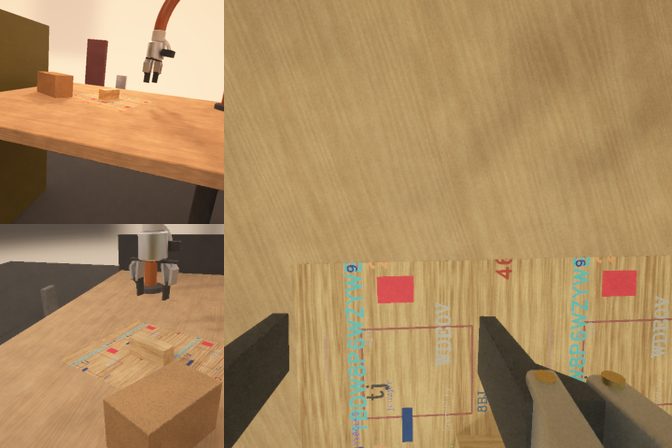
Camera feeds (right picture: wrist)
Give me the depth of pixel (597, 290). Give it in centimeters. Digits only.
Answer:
20.2
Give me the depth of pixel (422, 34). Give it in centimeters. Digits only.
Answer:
16.8
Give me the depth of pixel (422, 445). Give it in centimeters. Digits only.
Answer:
19.4
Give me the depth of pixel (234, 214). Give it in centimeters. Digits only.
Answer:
16.1
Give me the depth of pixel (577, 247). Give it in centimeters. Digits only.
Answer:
19.7
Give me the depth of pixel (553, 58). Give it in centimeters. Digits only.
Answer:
18.2
